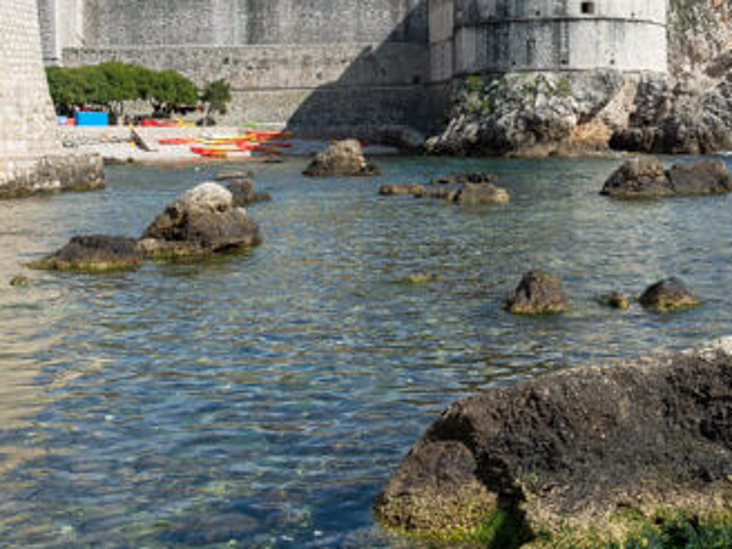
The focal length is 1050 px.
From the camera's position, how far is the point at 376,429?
580 centimetres

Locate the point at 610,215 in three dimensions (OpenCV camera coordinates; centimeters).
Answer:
(409, -98, 1723)

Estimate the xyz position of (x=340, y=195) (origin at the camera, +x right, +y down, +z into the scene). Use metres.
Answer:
(-0.51, -1.70, 22.57)

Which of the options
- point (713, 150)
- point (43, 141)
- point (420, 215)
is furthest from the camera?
point (713, 150)

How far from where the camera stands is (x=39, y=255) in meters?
13.3

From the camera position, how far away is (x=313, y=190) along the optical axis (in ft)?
78.9

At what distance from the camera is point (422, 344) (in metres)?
7.89

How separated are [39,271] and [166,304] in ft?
8.74

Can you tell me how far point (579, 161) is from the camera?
1445 inches

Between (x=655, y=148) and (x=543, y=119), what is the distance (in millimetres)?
4703

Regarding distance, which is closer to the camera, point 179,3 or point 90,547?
point 90,547

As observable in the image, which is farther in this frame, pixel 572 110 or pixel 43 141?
pixel 572 110

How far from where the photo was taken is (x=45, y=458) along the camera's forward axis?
5.61m

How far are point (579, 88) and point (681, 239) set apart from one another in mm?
30196

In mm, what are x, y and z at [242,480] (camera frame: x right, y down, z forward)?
(-553, 947, 5142)

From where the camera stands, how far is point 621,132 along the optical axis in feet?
139

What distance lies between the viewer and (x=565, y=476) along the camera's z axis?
4.31 meters

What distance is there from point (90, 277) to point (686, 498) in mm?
8468

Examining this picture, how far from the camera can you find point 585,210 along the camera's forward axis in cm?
1810

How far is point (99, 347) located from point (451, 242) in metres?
6.71

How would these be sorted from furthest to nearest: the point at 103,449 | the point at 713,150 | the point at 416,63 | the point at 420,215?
1. the point at 416,63
2. the point at 713,150
3. the point at 420,215
4. the point at 103,449

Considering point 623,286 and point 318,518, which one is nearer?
point 318,518

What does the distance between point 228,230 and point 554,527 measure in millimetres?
9845
